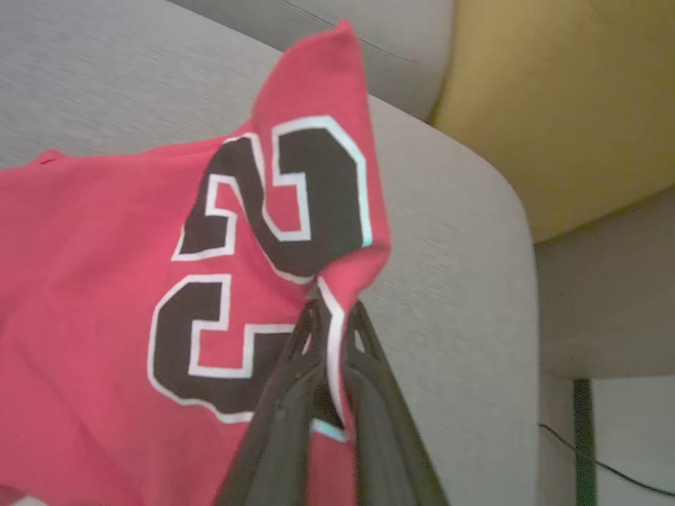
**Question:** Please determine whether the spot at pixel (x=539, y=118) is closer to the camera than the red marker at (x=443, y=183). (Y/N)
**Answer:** red marker not visible

**Question:** Point to the jersey.
**Answer:** (x=88, y=296)

**Question:** Find the depth of the spot at pixel (x=150, y=215). Give it in centimetres.
**Answer:** 19.5

**Question:** Estimate the camera's range to the spot at pixel (x=485, y=481). Give it in centimetres.
**Answer:** 24.0

